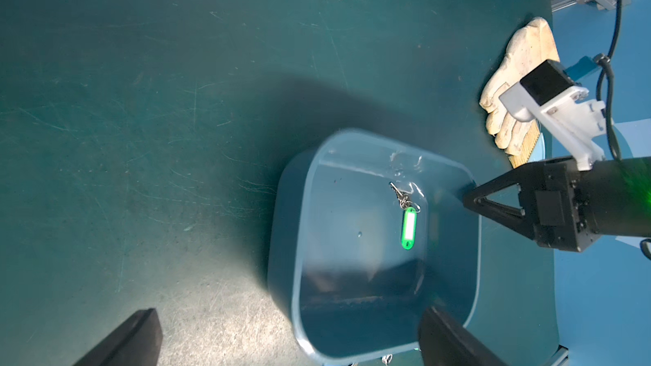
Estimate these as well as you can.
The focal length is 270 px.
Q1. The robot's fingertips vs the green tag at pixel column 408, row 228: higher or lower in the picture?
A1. In the picture, the robot's fingertips appear lower than the green tag at pixel column 408, row 228.

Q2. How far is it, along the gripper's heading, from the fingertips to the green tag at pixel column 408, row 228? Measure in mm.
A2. Roughly 196 mm ahead of the tips.

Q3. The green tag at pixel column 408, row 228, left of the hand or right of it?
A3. From what I can see, right.

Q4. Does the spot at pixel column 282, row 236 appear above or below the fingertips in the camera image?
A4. In the camera image, the spot at pixel column 282, row 236 is above the fingertips.

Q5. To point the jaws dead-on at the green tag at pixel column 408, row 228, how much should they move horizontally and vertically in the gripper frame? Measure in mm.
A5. It's 143 mm right and 143 mm down in the gripper's frame.

